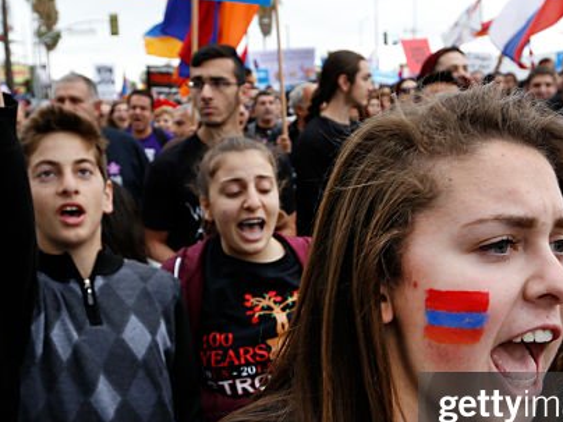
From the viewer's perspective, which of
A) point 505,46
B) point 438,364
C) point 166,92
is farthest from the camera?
point 166,92

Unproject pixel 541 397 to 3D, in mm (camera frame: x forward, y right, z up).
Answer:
(1251, 462, -334)

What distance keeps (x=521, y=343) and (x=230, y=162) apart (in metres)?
1.86

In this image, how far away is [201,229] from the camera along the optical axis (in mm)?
3959

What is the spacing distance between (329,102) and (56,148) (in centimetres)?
286

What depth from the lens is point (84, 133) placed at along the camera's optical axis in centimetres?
239

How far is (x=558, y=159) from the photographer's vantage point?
1.27 metres

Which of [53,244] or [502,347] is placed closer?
[502,347]

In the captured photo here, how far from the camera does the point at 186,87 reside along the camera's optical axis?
8000 millimetres

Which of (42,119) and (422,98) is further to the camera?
(42,119)

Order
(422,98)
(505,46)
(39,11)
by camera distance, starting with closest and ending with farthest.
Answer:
(422,98) < (505,46) < (39,11)

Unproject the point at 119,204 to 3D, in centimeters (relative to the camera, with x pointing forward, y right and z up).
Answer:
(305, -69, 2)

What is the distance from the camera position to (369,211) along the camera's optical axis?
3.77ft

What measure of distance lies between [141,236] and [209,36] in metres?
3.36

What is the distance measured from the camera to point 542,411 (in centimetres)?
128

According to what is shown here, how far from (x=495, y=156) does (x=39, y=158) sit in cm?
159

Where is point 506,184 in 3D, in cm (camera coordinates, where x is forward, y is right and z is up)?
(111, 35, 4)

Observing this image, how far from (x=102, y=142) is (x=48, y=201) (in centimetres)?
35

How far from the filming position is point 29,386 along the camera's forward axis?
2.03 metres

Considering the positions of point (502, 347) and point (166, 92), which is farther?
point (166, 92)

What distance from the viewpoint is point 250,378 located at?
8.39ft

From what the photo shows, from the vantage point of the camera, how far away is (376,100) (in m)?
8.14

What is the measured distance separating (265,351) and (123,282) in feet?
2.05
